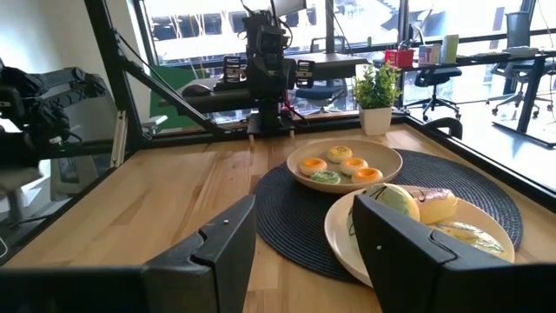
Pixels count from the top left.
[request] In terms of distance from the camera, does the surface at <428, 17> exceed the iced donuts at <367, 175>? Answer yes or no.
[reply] Yes
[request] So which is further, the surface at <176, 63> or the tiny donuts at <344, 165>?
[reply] The surface at <176, 63>
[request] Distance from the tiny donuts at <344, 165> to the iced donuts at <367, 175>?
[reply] 55 mm
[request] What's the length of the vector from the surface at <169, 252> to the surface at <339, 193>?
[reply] 406 mm
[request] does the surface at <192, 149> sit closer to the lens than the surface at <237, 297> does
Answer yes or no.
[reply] No
